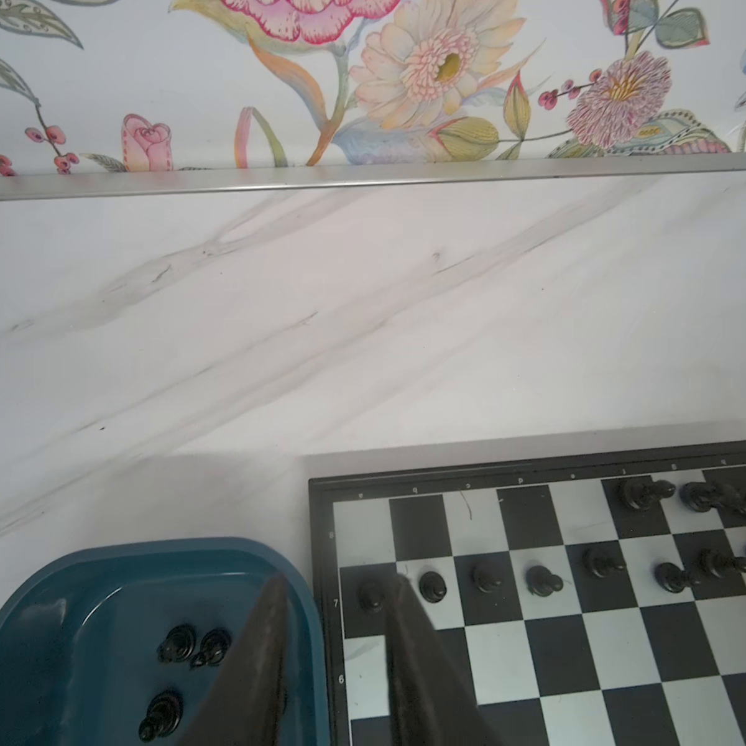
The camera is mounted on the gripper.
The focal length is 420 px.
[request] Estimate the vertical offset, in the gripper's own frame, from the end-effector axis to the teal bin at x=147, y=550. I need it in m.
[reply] down by 0.090
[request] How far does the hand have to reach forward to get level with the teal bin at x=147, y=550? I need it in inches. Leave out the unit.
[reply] 3.6
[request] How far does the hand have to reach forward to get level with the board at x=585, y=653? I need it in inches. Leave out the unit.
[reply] 3.3
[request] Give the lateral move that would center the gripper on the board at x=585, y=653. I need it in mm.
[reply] right by 146
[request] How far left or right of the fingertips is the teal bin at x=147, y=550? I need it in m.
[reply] left by 0.096
